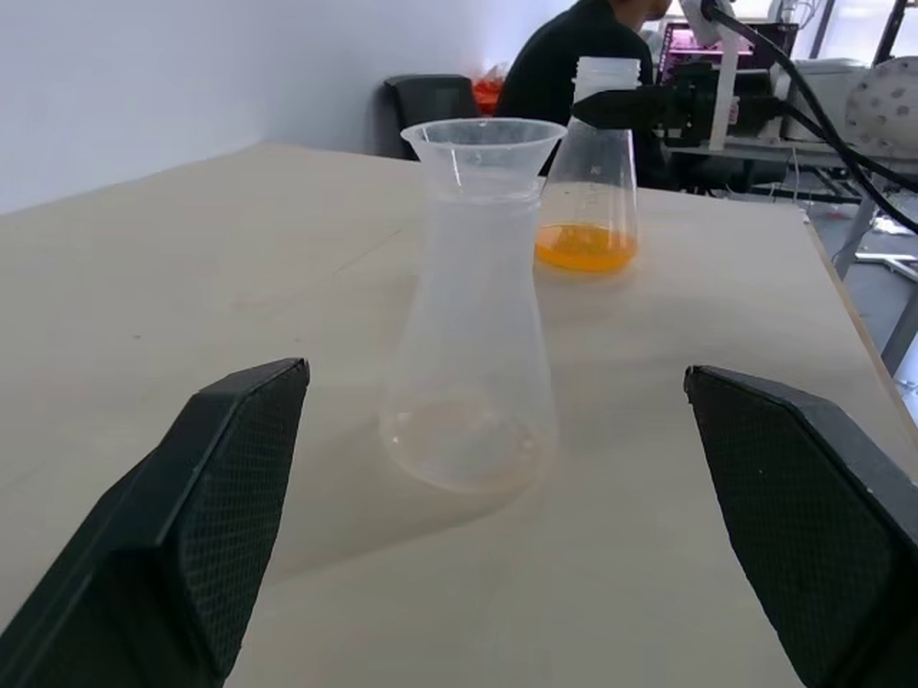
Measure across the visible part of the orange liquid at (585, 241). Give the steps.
Actual span ~ 3.8 cm
Opposite edges: (585, 224), (585, 271)
Apparent span = 271 - 224 = 47 px
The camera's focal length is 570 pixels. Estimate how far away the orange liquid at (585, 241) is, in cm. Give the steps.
Depth = focal length * actual span / apparent span = 570 * 3.8 / 47 = 46.1 cm
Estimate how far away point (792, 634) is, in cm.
7.0
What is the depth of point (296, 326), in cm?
38.7
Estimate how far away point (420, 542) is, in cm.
22.8
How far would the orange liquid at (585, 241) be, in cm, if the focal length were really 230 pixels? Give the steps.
Depth = focal length * actual span / apparent span = 230 * 3.8 / 47 = 18.6 cm
